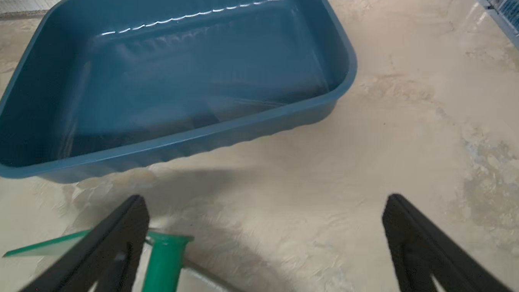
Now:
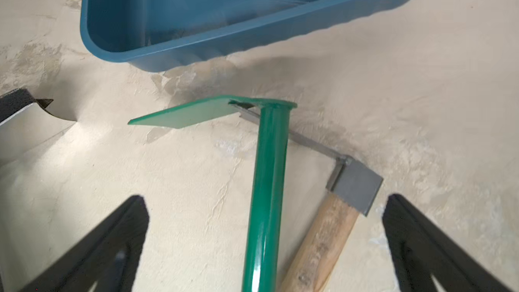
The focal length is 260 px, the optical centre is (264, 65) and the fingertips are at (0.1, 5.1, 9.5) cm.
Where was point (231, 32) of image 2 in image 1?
[151, 147]
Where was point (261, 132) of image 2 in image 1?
[148, 274]
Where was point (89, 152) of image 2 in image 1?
out of view
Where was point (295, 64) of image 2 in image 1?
[217, 177]
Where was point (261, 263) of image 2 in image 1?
out of view
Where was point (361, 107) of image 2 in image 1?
[278, 230]
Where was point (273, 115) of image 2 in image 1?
[162, 254]
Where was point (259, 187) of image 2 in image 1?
out of view
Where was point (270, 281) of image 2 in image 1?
out of view
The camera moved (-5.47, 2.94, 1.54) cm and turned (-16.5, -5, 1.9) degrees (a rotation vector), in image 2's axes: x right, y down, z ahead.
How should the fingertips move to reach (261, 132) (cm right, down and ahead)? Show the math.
Match in image 1: (148, 274)
Lens distortion: small
Without the rotation = (148, 274) rotated by (16.5, 5, -1.9) degrees = (194, 170)
Disparity in x = 194 − 261 = -67 px
Pixels from centre = 194 − 264 = -70 px
Depth = (focal length × move right − pixels from centre × move ahead) ÷ disparity = (260 × (-5.47) − (-70) × 1.54) ÷ (-67) = (-1422.2 − (-107.8)) ÷ (-67) = -1314.4 ÷ (-67) = 19.6 cm
Right of the camera ≈ -0.2 cm
Down from the camera ≈ 4.7 cm
Offset = (right, down, depth) − fingertips = (-0.2, 4.7, 19.6) − (0.1, 5.1, 9.5) = (-0.3, -0.4, 10.1) cm
Between the fingers? no
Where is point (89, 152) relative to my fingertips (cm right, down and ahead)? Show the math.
Match in image 1: out of view, so can't triangulate
Depth by eye ≈ 28.1 cm
Right of the camera ≈ -19.0 cm
Down from the camera ≈ 8.7 cm
Offset = (right, down, depth) − fingertips = (-19.0, 8.7, 28.1) − (0.1, 5.1, 9.5) = (-19.1, 3.6, 18.6) cm
Between the fingers? no
